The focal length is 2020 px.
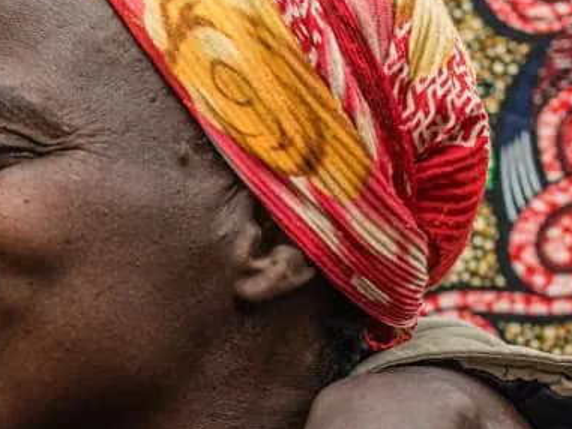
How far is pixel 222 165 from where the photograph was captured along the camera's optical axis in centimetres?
267

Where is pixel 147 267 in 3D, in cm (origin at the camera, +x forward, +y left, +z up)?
(263, 18, -7)

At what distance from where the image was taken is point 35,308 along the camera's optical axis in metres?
2.60

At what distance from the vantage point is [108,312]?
103 inches

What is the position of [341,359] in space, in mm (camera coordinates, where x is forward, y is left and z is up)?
(2840, -76, -201)

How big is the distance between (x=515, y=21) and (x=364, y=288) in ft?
4.43

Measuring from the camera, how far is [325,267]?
269 centimetres

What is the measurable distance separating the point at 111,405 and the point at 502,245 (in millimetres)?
1462

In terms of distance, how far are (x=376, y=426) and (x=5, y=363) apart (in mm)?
517

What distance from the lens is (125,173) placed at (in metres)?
2.62

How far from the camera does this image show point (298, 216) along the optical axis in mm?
2653

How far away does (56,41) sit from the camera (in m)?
2.64

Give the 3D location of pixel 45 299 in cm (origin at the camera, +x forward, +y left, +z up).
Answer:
(260, 31, -11)

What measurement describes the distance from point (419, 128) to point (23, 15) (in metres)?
0.55

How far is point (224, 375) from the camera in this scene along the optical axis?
2.72 metres

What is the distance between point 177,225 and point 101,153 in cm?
14

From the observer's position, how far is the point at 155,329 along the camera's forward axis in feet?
8.66

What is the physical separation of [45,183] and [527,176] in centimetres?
157
